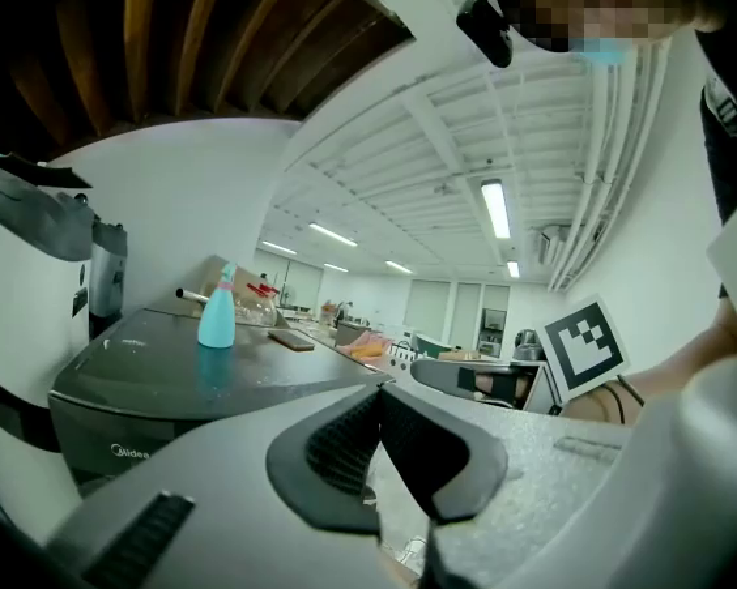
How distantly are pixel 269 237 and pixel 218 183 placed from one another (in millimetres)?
4204

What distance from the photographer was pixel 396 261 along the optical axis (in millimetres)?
5214

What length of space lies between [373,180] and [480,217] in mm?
1554

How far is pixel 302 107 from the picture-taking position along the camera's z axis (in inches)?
52.24

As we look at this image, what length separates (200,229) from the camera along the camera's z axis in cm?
117.5

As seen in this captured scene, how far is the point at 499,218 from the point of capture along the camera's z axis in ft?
6.305

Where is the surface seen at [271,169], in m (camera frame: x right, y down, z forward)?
(-0.910, -1.139, 1.514)

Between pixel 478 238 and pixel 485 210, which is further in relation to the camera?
pixel 478 238

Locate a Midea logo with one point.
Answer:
[123,451]

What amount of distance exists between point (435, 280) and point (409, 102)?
15.479 feet

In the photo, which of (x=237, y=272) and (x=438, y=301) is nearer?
(x=237, y=272)

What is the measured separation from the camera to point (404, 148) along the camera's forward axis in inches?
68.33

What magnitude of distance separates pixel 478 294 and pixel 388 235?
297.3 cm

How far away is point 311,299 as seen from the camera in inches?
236.86

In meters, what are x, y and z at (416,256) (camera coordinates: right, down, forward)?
(1.292, -1.028, 5.160)

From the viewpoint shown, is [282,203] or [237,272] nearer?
[237,272]

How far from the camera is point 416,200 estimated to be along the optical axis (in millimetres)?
2694

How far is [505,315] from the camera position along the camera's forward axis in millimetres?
4573
